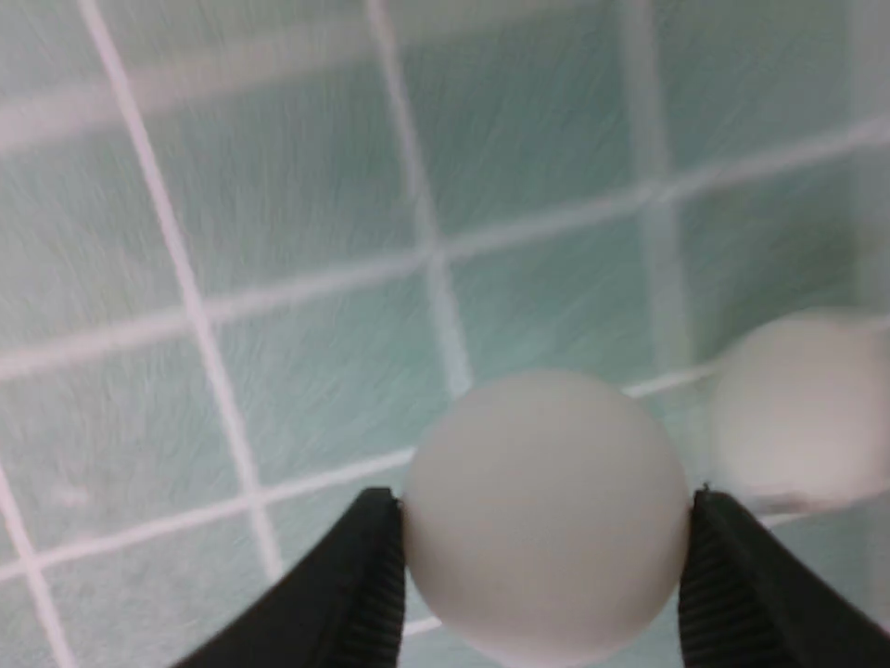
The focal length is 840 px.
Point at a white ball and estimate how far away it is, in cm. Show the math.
Pixel: (548, 494)
Edge pixels: (404, 519), (688, 519)
Size in pixels = 688 − 404 = 284 px
True size ≈ 3.7 cm
Depth = focal length × true size / size in pixels = 840 × 3.7 / 284 = 10.9 cm
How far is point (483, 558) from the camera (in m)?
0.103
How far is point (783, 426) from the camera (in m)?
0.175
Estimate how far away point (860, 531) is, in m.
0.187
